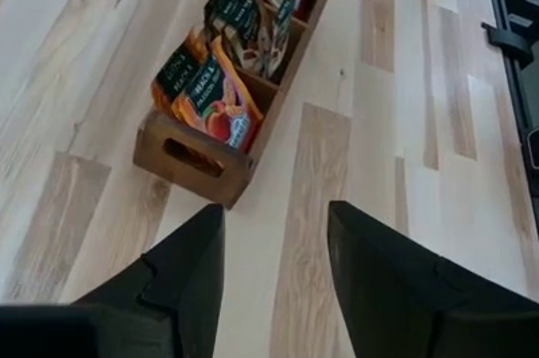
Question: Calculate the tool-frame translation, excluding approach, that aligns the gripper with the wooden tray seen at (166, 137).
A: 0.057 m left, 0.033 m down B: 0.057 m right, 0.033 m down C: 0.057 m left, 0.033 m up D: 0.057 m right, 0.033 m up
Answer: A

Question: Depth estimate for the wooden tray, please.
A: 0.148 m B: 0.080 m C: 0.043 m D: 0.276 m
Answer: D

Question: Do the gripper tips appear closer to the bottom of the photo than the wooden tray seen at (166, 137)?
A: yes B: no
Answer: A

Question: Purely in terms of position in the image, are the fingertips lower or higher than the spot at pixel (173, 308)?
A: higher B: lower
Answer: A

